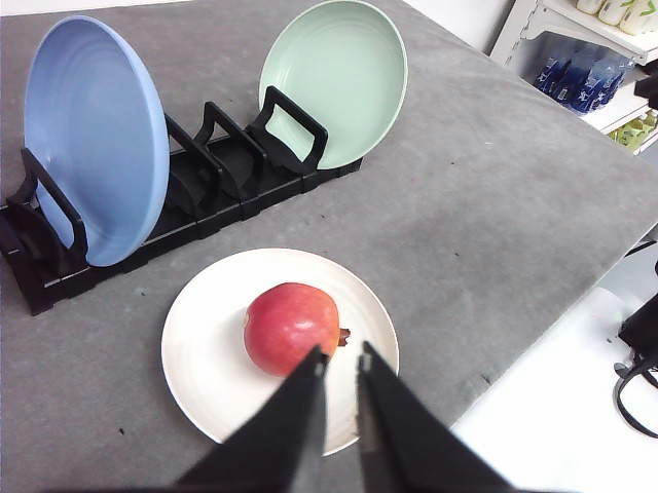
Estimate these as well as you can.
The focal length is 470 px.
Okay, the point at (601, 441) versus the point at (299, 425): which one's closer to the camera? Answer: the point at (299, 425)
Depth to the point at (254, 289), please. I need it in millimetres. No need to be exact. Answer: 449 mm
Next, the distance between the point at (68, 131) and the point at (254, 289). I need it in millimetres. No need to be exact. Answer: 226 mm
Could you check if the point at (125, 124) is closer to the camera than 600 mm? Answer: yes
Estimate how far from the lens the point at (278, 457) is. I need it in millimetres. No need to be exact. Answer: 74 mm
